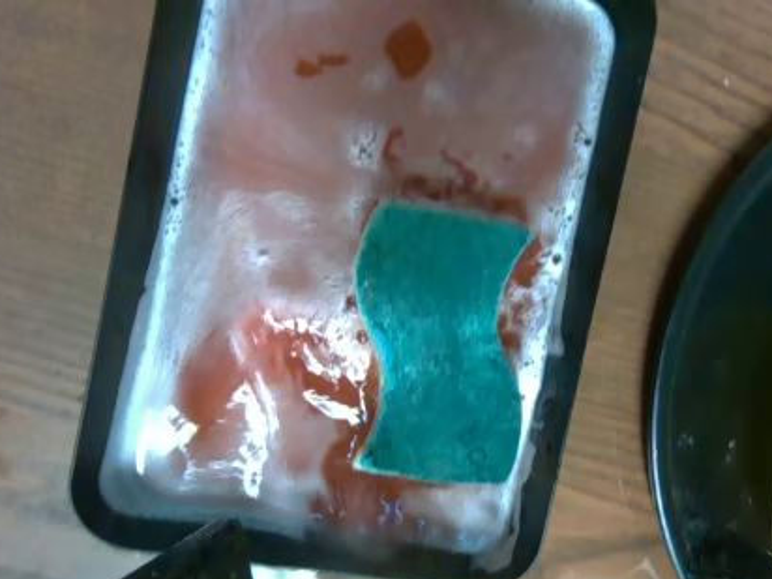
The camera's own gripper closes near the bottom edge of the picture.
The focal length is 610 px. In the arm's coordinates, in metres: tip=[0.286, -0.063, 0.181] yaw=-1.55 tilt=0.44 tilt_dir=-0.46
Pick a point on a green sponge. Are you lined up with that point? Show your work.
Green sponge: at (439, 347)
Spot straight below the gripper: (384, 385)
Gap right in the image ≈ 0.024 m
Gap up in the image ≈ 0.016 m
Image right, in the arm's axes = (cos(yaw), sin(yaw)) = (cos(-1.55), sin(-1.55)) = (0.021, -1.000)
Image up, in the arm's axes = (-sin(yaw), cos(yaw)) = (1.000, 0.021)
Move = gap right × image right + gap up × image up = 0.024 × (0.021, -1.000) + 0.016 × (1.000, 0.021) = (0.017, -0.024) m
New position = tip + move = (0.286, -0.063) + (0.017, -0.024) = (0.303, -0.087) m
Length of the move = √(0.017² + (-0.024)²) = 0.029 m
Lined up (within 0.02 m)? 0.029 ≥ 0.02, so no
